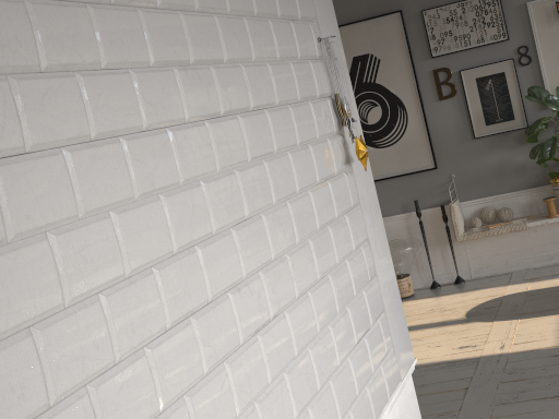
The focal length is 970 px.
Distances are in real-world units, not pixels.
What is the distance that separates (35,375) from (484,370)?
155 inches

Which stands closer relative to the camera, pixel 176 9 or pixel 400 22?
pixel 176 9

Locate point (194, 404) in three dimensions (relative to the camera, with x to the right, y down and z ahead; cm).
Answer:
(-15, 36, 181)

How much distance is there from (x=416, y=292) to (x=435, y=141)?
3.83ft

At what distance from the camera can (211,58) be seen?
2.19 metres

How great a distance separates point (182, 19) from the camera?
209 cm

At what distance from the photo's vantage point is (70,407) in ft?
4.78

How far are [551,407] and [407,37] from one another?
367 cm

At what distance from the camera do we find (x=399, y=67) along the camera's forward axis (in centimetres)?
725

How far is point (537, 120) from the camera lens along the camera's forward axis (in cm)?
664

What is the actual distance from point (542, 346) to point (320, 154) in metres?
2.85

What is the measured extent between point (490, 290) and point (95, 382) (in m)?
5.55

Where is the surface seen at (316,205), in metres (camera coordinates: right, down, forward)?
(0.10, -0.01, 2.68)

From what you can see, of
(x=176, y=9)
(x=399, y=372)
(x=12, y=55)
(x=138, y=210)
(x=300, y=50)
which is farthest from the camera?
(x=399, y=372)

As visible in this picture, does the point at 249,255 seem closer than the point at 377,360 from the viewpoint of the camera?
Yes

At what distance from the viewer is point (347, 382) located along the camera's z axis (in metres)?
2.64

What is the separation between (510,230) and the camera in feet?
22.7

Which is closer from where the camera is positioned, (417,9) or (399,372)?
(399,372)

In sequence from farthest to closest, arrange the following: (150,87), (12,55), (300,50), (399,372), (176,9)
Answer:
(399,372) → (300,50) → (176,9) → (150,87) → (12,55)

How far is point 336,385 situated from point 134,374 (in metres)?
1.02

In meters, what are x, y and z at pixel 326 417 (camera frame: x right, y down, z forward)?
(0.12, 0.52, 2.44)

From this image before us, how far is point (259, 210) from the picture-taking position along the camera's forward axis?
2.29 m

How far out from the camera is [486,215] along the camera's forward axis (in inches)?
280
